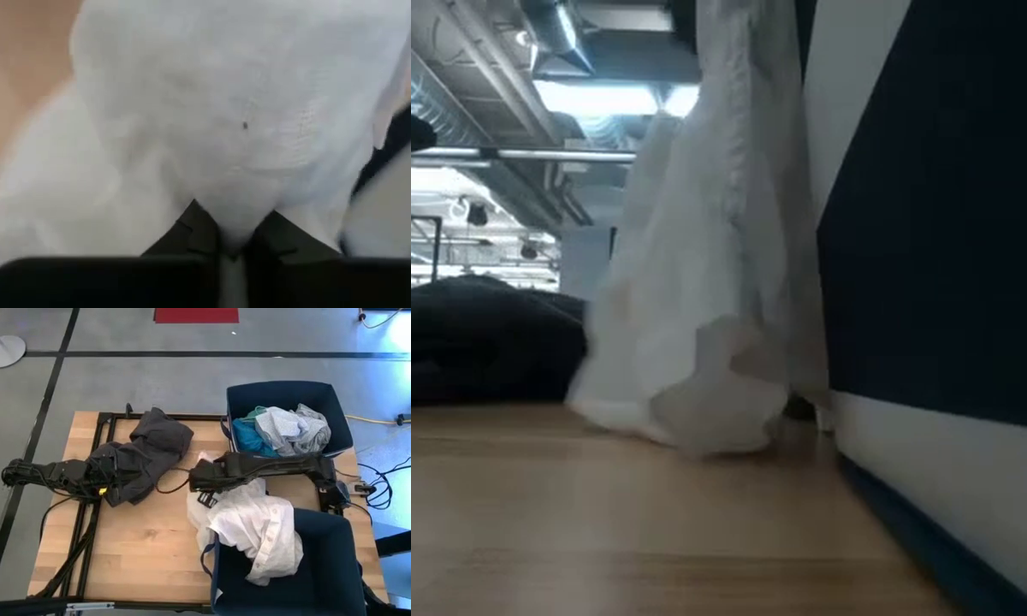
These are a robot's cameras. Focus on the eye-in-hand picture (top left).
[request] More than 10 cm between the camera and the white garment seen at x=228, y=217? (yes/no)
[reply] No.
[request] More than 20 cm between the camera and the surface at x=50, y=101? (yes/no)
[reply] Yes.
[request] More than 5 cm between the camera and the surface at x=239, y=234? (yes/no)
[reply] Yes.
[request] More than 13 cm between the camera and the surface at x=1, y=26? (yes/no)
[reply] Yes.
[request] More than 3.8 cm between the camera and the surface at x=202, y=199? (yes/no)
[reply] Yes.
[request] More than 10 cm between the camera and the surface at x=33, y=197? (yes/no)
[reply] Yes.
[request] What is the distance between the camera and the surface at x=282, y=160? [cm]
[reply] 8.3 cm.
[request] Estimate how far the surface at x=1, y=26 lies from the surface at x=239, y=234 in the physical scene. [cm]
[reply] 28.6 cm.
